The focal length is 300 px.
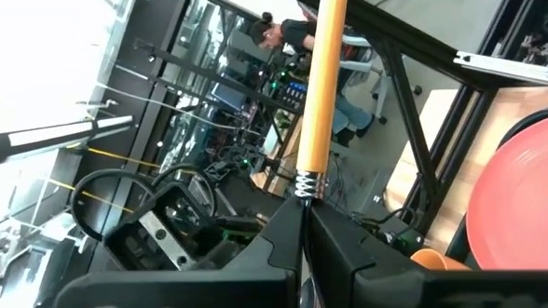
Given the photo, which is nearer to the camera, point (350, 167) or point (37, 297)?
point (350, 167)

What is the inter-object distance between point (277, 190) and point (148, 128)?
3424 millimetres

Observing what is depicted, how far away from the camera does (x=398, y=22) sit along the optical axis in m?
0.48

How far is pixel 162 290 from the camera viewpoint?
0.04 meters

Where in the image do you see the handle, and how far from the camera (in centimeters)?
[318, 89], 10.1 centimeters

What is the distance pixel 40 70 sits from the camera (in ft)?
10.28

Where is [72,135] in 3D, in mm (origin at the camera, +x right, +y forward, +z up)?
(-1699, 2531, 156)

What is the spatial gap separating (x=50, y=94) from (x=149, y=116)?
4.505 feet

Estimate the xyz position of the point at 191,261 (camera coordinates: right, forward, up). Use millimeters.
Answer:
(-51, 184, -66)

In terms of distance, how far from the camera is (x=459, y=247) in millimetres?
473

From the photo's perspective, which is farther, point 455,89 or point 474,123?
point 455,89

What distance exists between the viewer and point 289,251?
2.59 inches

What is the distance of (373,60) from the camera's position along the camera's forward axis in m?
2.15

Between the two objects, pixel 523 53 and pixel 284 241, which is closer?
pixel 284 241

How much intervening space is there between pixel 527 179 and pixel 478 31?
192.8 cm

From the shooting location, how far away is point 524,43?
52.0cm

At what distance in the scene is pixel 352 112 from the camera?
2494mm

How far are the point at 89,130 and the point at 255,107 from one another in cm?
158.8
